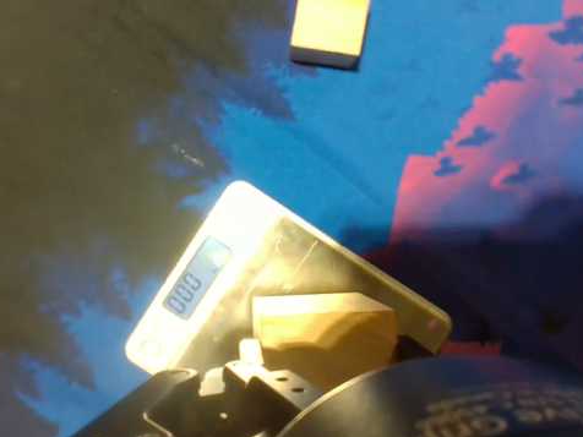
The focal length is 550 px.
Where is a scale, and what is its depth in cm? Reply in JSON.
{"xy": [259, 255], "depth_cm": 26.6}
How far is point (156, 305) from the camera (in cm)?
27.5
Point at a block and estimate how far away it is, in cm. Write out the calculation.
Location: (330, 22)
Edge pixels: (294, 25), (364, 35)
Size in the image = sqrt((364 - 294)**2 + (35 - 25)**2) = 71 px
Real size ~ 3.1 cm
Depth = focal length * real size / size in the image = 550 * 3.1 / 71 = 24.0 cm
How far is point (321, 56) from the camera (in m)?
0.254
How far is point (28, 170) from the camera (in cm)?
28.3
